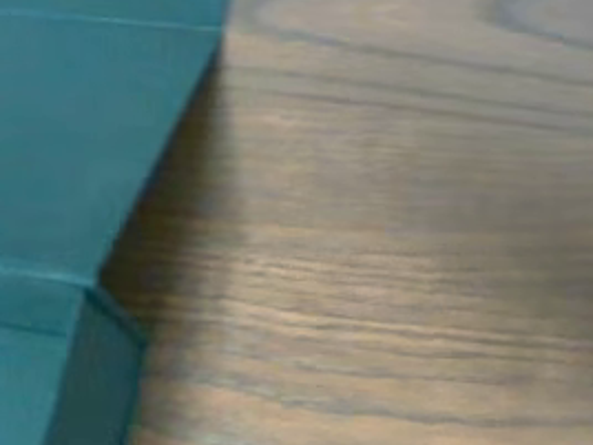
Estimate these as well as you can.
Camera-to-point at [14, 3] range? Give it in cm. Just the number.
40.0
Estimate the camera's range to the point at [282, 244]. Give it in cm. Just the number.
33.3
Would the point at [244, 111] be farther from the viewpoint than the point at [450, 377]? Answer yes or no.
Yes
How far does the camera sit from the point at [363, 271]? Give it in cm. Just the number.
32.4
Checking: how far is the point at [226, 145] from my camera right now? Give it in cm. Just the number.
35.6
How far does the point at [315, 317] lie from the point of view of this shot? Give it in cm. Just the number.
31.7
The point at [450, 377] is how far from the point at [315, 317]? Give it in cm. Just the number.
6.4
